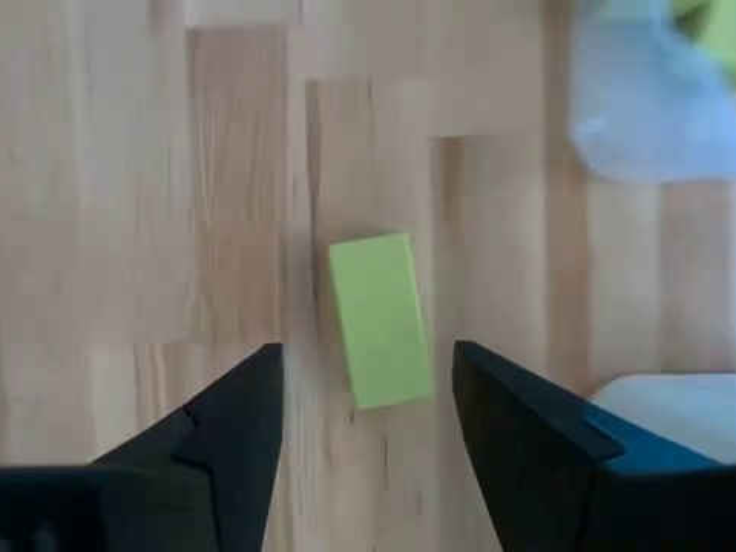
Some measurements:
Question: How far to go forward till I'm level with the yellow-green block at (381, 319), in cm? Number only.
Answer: 7

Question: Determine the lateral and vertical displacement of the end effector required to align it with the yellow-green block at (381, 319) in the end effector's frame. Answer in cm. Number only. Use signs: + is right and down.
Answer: 1, 2

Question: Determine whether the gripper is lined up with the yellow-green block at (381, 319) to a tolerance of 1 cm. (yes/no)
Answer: no

